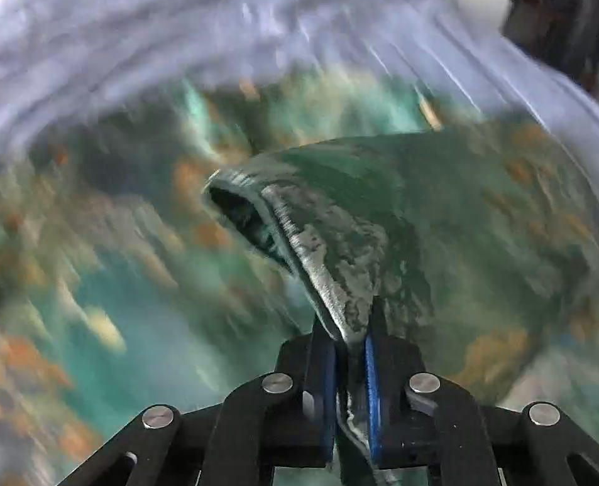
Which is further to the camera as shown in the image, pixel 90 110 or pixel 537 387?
pixel 90 110

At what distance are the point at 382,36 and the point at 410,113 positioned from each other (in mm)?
286

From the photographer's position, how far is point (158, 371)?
0.218 meters

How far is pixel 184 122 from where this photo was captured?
35.2 cm

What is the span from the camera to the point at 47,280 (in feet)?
0.792

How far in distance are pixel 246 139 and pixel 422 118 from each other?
17.5cm

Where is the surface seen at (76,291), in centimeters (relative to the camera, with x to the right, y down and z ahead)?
(-16.0, 3.8, 24.3)

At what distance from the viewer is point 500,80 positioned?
48.1cm

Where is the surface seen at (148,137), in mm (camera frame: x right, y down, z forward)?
(-146, -95, 337)

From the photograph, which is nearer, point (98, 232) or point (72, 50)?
point (98, 232)

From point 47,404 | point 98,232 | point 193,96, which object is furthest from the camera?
point 193,96

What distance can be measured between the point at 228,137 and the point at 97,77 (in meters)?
0.277

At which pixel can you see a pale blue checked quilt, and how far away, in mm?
[199, 0], 650 mm

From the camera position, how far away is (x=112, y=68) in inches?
18.29

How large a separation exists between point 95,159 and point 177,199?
0.305 feet

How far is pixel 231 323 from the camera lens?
0.793 feet

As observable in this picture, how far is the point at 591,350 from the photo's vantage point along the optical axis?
0.219m

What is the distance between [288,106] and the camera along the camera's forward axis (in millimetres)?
386

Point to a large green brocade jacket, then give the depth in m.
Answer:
(111, 307), 0.240 m
